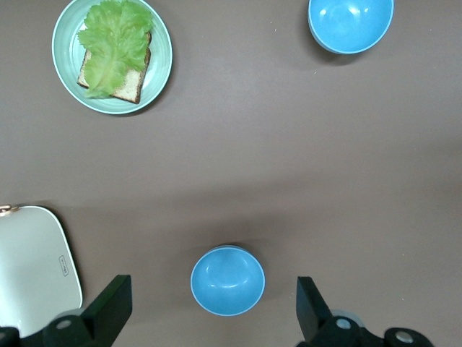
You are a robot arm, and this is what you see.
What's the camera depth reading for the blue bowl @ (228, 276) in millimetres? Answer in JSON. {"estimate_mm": 543}
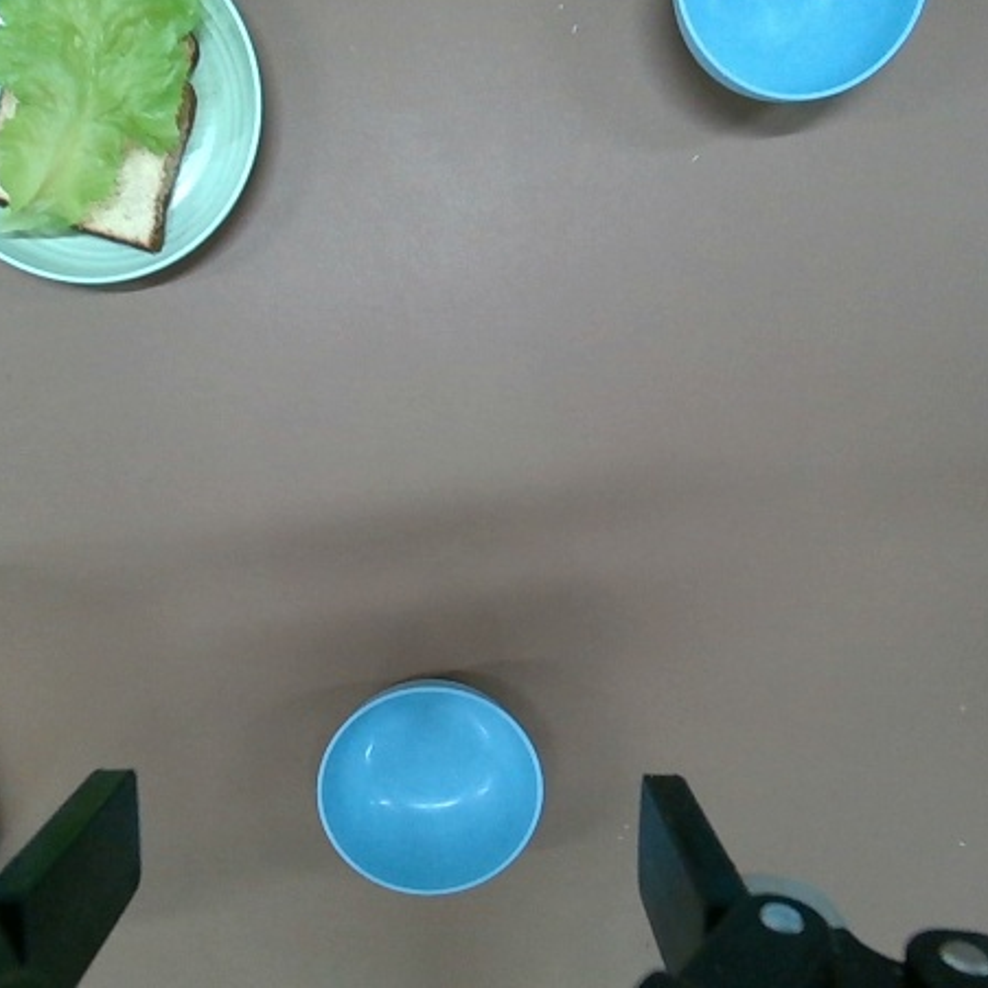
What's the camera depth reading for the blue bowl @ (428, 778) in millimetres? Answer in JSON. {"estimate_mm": 544}
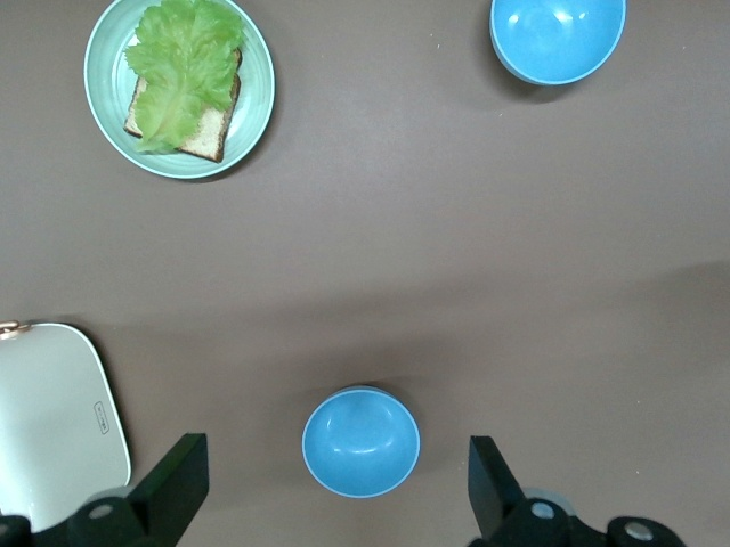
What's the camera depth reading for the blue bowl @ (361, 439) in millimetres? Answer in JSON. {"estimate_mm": 543}
